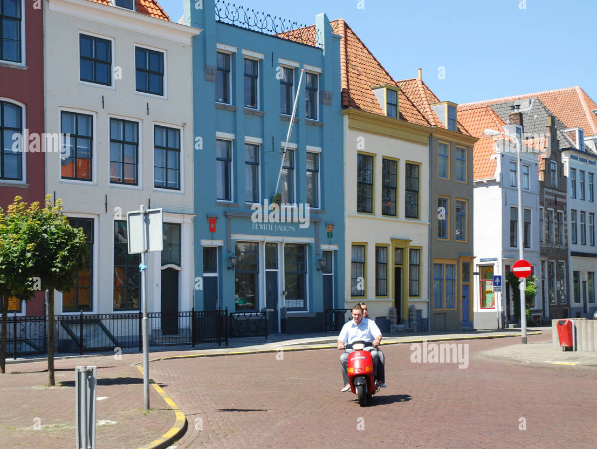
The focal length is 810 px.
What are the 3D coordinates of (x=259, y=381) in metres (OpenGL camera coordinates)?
(-0.80, -3.18, -16.34)

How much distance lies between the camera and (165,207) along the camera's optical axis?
28.5 meters

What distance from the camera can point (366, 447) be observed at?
9086 millimetres

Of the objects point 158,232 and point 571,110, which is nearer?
point 158,232

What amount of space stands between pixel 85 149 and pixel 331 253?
13.0m

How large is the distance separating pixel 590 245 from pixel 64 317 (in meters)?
45.1

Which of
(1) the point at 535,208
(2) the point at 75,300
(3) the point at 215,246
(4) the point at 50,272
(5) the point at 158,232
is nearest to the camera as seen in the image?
(5) the point at 158,232

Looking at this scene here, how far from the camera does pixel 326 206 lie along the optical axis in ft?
115

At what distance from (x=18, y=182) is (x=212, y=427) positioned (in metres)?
16.2

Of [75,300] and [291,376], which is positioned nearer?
[291,376]

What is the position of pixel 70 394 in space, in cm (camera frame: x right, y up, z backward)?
(-384, -286, -1353)

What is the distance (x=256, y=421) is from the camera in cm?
1110

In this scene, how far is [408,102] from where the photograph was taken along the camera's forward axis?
136ft

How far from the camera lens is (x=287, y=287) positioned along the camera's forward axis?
33.4 meters

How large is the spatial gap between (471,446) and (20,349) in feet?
54.8

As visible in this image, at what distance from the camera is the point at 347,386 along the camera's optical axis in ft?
44.9

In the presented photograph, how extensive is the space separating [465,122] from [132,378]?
3803cm

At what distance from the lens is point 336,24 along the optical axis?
4004cm

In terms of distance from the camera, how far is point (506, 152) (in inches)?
1933

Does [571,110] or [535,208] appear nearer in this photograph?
[535,208]

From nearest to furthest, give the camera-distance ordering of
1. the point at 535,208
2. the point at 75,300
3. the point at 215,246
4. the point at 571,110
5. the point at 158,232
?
the point at 158,232, the point at 75,300, the point at 215,246, the point at 535,208, the point at 571,110

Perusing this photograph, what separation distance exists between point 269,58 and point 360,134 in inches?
241

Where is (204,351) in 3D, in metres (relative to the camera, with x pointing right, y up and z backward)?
(-2.76, -3.73, -23.80)
